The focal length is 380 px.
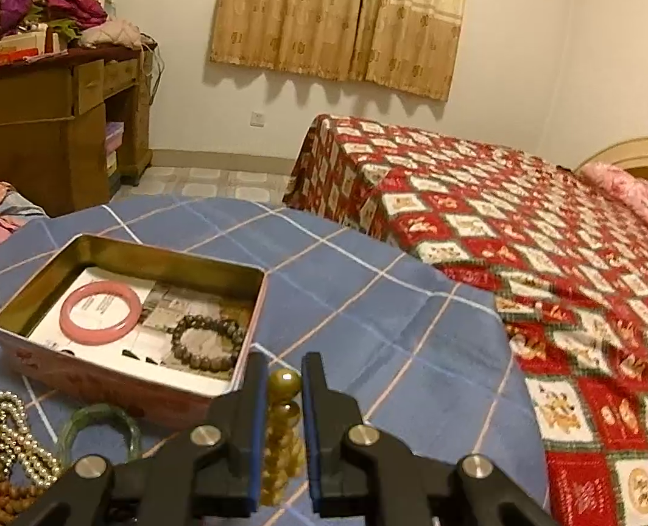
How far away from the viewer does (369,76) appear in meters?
1.968

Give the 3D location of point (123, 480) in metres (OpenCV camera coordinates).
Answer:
(-0.041, 0.046, 0.061)

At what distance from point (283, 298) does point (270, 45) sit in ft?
6.504

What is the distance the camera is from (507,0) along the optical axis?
1.867 metres

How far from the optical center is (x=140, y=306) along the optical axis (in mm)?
306

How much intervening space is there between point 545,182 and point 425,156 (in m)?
0.610

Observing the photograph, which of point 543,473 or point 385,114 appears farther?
point 385,114

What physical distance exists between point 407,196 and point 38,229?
632 mm

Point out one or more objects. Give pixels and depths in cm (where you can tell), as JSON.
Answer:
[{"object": "green bangle", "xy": [102, 427]}, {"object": "red patterned cover", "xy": [565, 249], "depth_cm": 67.1}, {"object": "pearl string", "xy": [11, 433]}, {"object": "blue checked cloth", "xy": [382, 317], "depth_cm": 37.3}, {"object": "yellow bead necklace", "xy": [282, 439]}, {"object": "wooden desk", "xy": [47, 128], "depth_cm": 89.0}]

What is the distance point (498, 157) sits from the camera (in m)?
1.417

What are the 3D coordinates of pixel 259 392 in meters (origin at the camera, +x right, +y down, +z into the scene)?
(-0.017, 0.035, 0.095)

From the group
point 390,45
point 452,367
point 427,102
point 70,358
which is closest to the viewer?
point 70,358

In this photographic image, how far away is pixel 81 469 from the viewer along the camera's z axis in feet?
0.184

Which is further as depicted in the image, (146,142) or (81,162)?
(146,142)

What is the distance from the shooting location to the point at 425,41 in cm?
195.9

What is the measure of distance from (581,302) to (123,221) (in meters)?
0.649

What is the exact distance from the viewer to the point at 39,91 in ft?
2.677

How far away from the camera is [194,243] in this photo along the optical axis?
41.9cm
